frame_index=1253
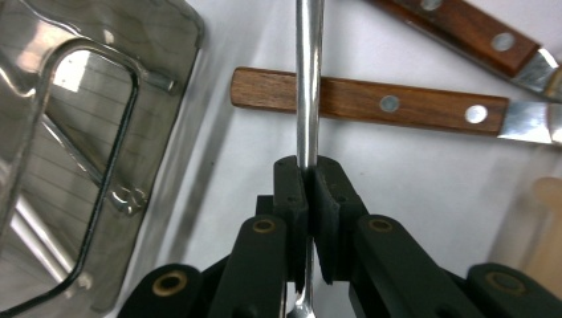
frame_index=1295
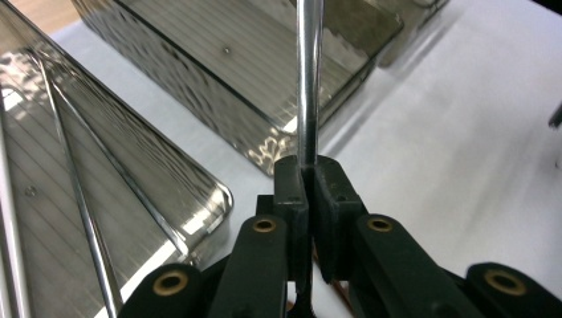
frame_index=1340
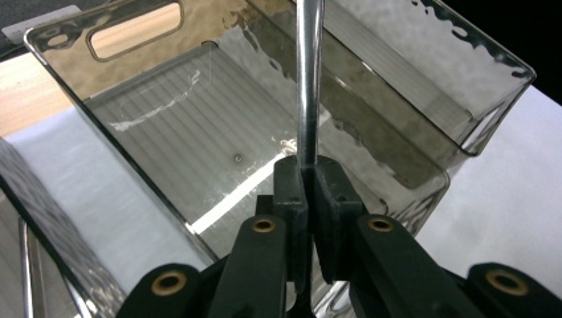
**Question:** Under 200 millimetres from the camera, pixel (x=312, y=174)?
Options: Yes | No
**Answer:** Yes

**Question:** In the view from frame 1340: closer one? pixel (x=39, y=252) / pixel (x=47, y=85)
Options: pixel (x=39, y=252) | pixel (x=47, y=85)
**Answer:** pixel (x=39, y=252)

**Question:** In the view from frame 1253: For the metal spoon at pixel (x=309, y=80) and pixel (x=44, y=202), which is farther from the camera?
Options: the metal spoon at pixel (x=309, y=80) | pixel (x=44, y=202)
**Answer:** pixel (x=44, y=202)

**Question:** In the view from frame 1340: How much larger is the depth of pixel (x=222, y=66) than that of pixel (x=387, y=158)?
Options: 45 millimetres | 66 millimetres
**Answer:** 66 millimetres

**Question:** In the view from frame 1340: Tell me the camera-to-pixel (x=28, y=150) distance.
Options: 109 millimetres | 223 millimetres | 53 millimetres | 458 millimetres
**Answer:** 223 millimetres

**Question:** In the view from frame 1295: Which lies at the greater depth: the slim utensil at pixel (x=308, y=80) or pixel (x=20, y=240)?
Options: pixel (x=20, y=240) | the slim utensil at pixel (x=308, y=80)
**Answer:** pixel (x=20, y=240)

